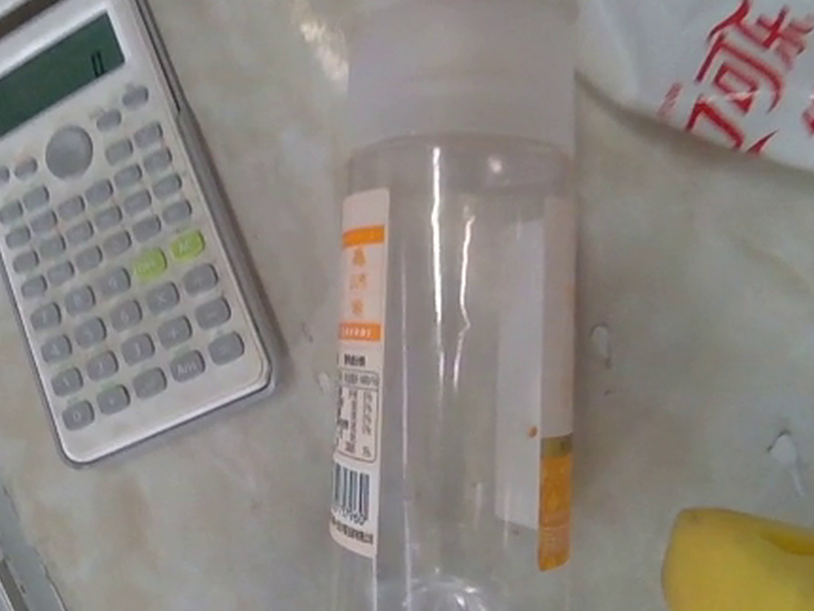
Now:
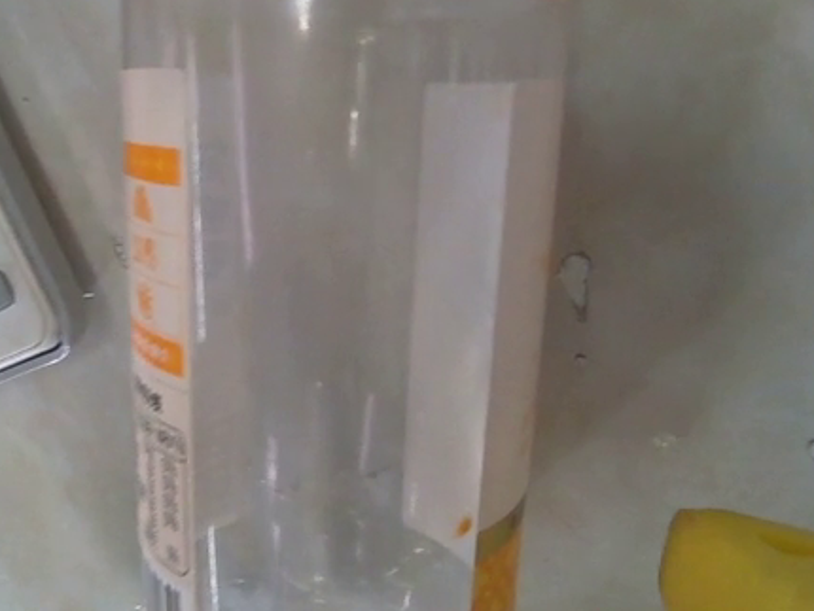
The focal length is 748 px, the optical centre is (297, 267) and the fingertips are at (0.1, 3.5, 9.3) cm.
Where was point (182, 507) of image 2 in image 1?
[374, 420]
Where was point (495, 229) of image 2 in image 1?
[542, 270]
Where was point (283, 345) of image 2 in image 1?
[432, 326]
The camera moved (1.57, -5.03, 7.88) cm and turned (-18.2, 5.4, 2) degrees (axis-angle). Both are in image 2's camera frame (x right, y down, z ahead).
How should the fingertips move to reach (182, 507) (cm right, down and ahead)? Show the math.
In image 1: (374, 420)
Lens distortion: small
With the camera's turn undone = (374, 420) rotated by (18.2, -5.4, -2) degrees = (303, 178)
Parallax in y = 178 - 507 = -329 px
Pixels from centre = 178 - 267 = -89 px
Depth = (focal length × move down - pixels from centre × move ahead) / parallax = (748 × (-5.03) - (-89) × 7.88) / (-329) = (-3762.44 - (-701.32)) / (-329) = -3061.12 / (-329) = 9.3 cm
Right of the camera = (x - centre x) × depth / focal length = (182 - 297) × 9.3 / 748 = -1.4 cm
Down from the camera = (y - centre y) × depth / focal length = (507 - 267) × 9.3 / 748 = 3.0 cm
Offset = (right, down, depth) - fingertips = (-1.4, 3.0, 9.3) - (0.1, 3.5, 9.3) = (-1.5, -0.5, 0.0) cm
If I closed now, would that point be between the fingertips? yes
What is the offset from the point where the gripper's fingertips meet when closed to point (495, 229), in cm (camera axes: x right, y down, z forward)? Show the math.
In image 1: (542, 270)
Lens distortion: small
With the camera's turn undone = (542, 270) rotated by (18.2, -5.4, -2) degrees = (472, 20)
Parallax in y = 20 - 229 = -209 px
Pixels from centre = 20 - 267 = -247 px
Depth = (focal length × move down - pixels from centre × move ahead) / parallax = (748 × (-5.03) - (-247) × 7.88) / (-209) = (-3762.44 - (-1946.36)) / (-209) = -1816.08 / (-209) = 8.7 cm
Right of the camera = (x - centre x) × depth / focal length = (495 - 297) × 8.7 / 748 = 2.3 cm
Down from the camera = (y - centre y) × depth / focal length = (229 - 267) × 8.7 / 748 = -0.4 cm
Offset = (right, down, depth) - fingertips = (2.3, -0.4, 8.7) - (0.1, 3.5, 9.3) = (2.2, -3.9, -0.6) cm
If I closed now, would that point be between the fingertips? no
